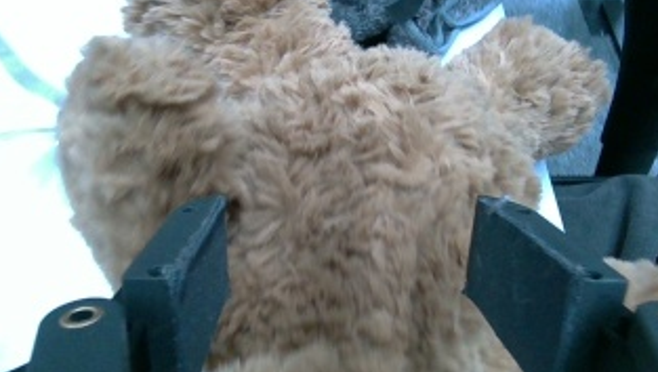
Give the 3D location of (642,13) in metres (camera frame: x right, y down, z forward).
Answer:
(0.255, -0.141, 0.385)

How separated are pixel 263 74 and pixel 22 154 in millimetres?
227

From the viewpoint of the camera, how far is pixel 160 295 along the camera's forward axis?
67mm

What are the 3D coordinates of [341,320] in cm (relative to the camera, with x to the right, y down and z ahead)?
(0.4, 3.9, 13.3)

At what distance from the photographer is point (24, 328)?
0.757ft

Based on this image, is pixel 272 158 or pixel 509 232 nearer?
pixel 509 232

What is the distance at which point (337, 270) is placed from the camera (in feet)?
0.45

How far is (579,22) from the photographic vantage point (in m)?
1.35

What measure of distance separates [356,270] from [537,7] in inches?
59.99

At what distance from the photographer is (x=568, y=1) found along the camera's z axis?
1.42 meters

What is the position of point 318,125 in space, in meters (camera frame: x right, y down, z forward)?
(-0.004, -0.020, 0.148)

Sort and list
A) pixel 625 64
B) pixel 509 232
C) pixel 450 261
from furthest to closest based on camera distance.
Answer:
pixel 625 64 > pixel 450 261 > pixel 509 232

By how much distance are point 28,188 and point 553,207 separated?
317 mm

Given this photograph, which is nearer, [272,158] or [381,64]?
[272,158]

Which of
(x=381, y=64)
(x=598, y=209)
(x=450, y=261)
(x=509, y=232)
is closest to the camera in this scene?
(x=509, y=232)

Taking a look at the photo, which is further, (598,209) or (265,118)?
(598,209)

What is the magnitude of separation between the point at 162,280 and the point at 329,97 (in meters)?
0.10

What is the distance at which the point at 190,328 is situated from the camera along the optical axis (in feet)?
0.24

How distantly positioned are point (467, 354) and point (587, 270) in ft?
0.26

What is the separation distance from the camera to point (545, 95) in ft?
0.77

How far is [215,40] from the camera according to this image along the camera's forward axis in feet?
0.60

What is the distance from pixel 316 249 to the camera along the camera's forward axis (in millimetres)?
138
